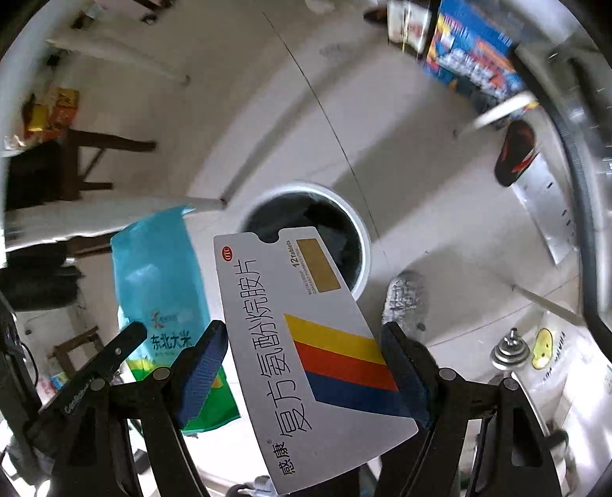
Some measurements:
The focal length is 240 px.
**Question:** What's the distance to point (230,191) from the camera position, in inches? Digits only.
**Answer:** 28.4

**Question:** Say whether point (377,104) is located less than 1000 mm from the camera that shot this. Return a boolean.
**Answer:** true

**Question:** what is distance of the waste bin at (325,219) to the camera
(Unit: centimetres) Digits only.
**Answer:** 58.1

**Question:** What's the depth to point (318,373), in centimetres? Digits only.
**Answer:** 11.3

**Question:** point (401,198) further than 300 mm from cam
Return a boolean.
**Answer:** true

